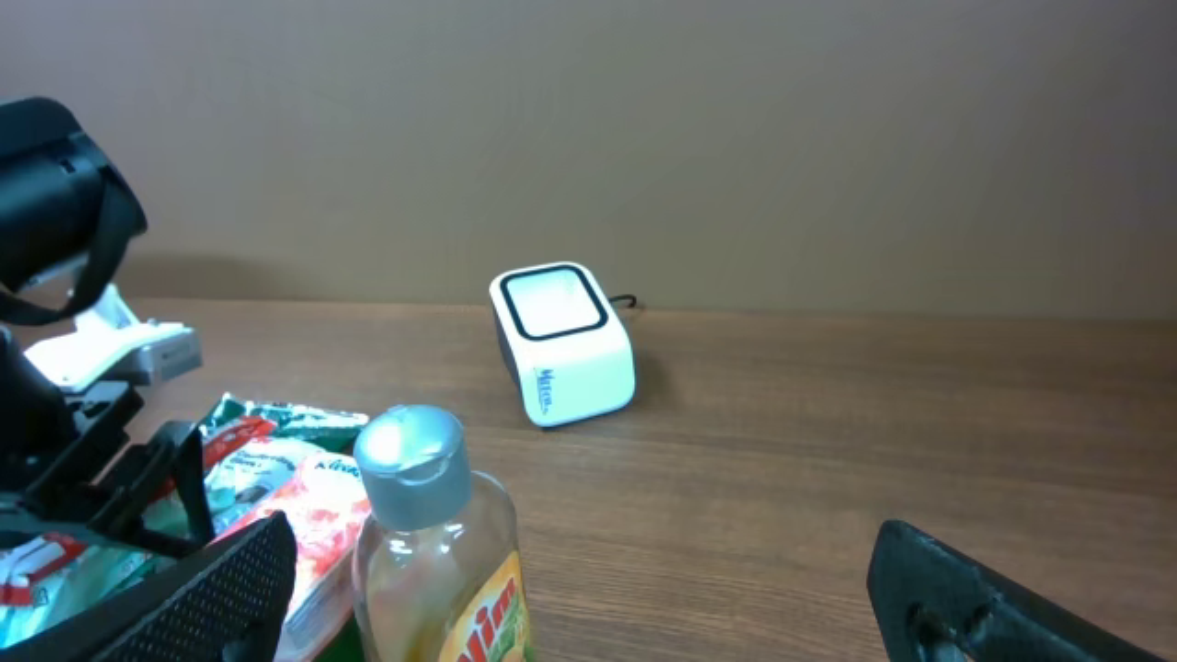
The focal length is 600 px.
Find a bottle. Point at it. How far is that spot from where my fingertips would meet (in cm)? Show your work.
Where the fingertips would meet: at (581, 549), depth ≈ 9.5 cm
Bottle: at (438, 600), depth ≈ 17.6 cm
Ahead = object depth - fingertip depth = 17.6 - 9.5 = 8.1 cm
Right of the fingertips ≈ -4.2 cm
Down from the fingertips ≈ 4.5 cm
Total distance = sqrt(ahead^2 + right^2 + down^2) = sqrt(8.1^2 + (-4.2)^2 + 4.5^2) = 10.2 cm
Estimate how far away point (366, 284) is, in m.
0.711
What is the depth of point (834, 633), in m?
0.284
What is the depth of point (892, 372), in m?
0.491
